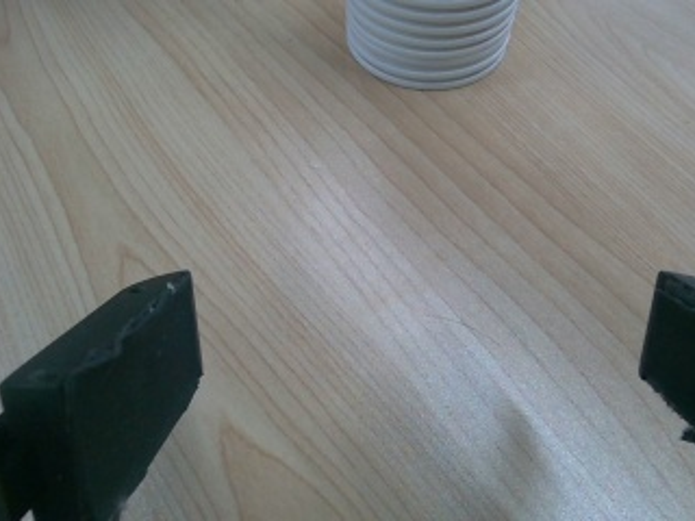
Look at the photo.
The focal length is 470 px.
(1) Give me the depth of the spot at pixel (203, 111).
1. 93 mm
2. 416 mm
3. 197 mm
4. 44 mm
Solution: 3
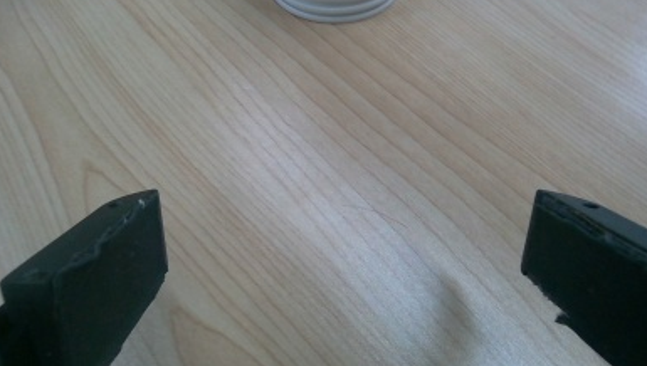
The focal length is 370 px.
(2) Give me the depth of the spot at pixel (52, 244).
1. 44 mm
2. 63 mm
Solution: 2
